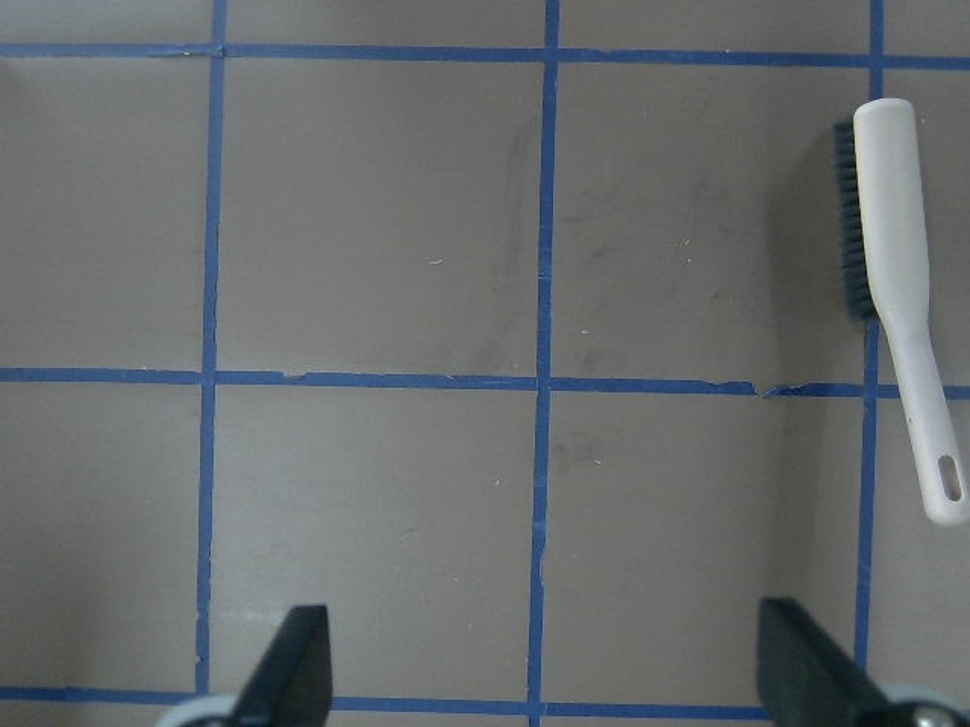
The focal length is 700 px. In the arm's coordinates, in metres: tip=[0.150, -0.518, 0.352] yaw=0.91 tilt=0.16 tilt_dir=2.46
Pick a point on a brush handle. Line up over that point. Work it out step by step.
Brush handle: at (941, 473)
Going straight down, the gripper lands at: (509, 470)
Offset right in the picture ≈ 0.262 m
Offset up in the picture ≈ 0.000 m
Picture right, in the arm's axes = (cos(yaw), sin(yaw)) = (cos(0.91), sin(0.91)) = (0.614, 0.790)
Picture up, in the arm's axes = (-sin(yaw), cos(yaw)) = (-0.790, 0.614)
Move = offset right × picture right + offset up × picture up = 0.262 × (0.614, 0.790) + 0.000 × (-0.790, 0.614) = (0.161, 0.207) m
Goal = tip + move = (0.150, -0.518) + (0.161, 0.207) = (0.311, -0.311) m
Length of the move = √(0.161² + 0.207²) = 0.262 m
Lined up before the move (within 0.02 m)? 0.262 ≥ 0.02, so no
